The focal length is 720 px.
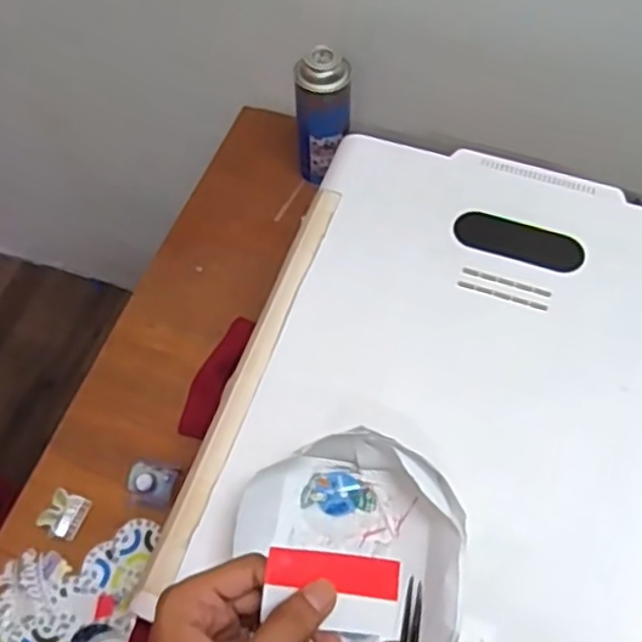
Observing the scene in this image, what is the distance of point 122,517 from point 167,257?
1.032ft

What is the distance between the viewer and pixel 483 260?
0.672 metres

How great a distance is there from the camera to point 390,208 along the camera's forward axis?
700 millimetres

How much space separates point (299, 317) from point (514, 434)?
0.689 ft

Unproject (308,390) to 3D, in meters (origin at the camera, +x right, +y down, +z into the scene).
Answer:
(-0.011, 0.060, 0.615)

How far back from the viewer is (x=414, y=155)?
2.389 ft

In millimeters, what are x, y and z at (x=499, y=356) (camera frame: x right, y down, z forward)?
(155, 31, 628)

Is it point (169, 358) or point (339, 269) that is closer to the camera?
point (339, 269)

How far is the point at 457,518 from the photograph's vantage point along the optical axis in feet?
1.688

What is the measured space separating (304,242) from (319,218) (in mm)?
31

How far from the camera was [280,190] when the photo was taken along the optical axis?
939mm

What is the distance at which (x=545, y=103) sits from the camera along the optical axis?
34.81 inches

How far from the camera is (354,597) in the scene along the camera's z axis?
37.1 centimetres

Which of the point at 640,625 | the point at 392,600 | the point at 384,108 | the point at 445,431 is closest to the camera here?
the point at 392,600

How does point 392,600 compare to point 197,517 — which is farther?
point 197,517

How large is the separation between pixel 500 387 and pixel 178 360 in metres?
0.367

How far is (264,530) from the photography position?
1.831 feet

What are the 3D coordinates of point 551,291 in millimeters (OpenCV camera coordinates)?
(208, -27, 652)

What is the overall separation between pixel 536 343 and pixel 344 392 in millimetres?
175

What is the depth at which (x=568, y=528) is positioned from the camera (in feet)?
1.822

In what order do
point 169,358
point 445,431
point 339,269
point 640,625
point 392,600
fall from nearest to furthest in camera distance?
point 392,600 → point 640,625 → point 445,431 → point 339,269 → point 169,358

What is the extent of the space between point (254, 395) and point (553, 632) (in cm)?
29.5

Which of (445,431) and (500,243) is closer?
(445,431)
